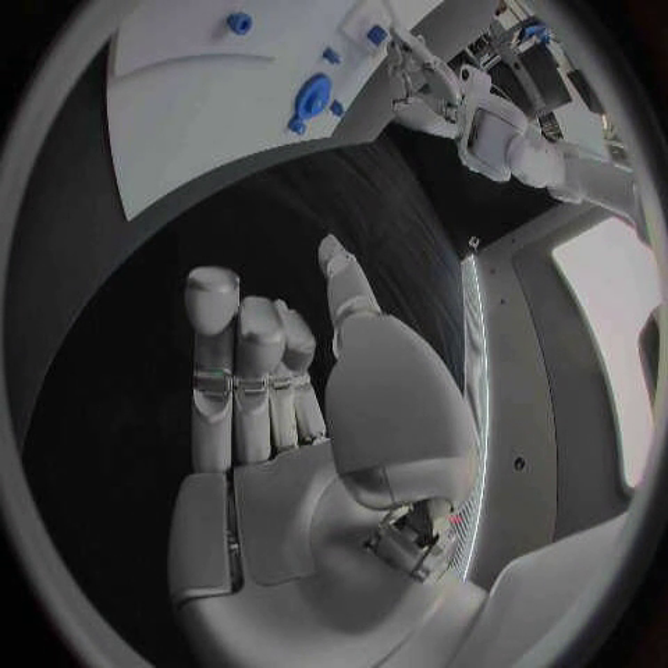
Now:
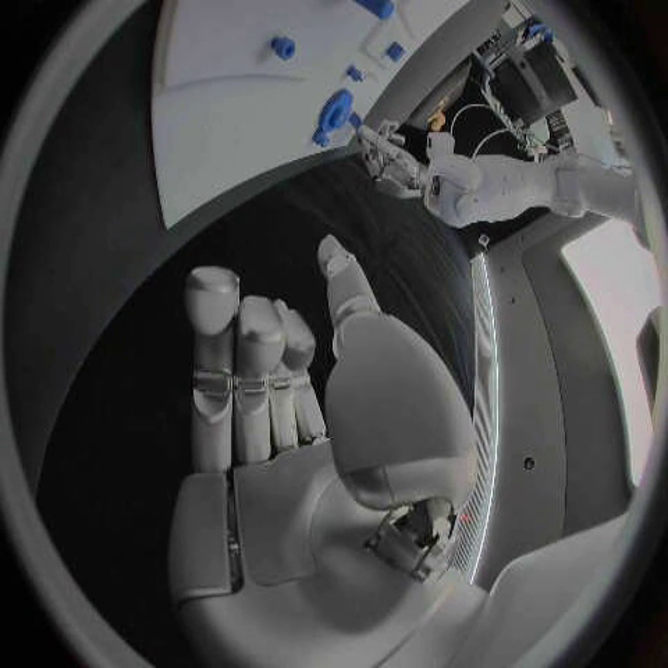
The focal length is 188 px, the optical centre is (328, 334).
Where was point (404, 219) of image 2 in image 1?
[393, 218]
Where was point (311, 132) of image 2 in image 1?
[286, 119]
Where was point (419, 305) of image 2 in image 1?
[407, 305]
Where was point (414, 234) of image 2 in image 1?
[403, 234]
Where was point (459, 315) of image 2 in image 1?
[449, 315]
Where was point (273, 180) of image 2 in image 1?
[248, 169]
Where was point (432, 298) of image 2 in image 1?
[420, 298]
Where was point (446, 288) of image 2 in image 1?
[435, 289]
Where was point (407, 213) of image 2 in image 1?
[395, 212]
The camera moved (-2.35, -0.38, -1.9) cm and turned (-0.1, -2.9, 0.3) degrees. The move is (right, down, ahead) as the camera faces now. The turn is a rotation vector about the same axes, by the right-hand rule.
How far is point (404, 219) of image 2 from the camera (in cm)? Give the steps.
Match in image 1: (393, 218)
Lens distortion: too large to triangulate
Depth ~ 127.8 cm
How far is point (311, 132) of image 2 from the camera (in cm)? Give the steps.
Match in image 1: (286, 119)
Lens distortion: too large to triangulate
Depth ~ 21.0 cm
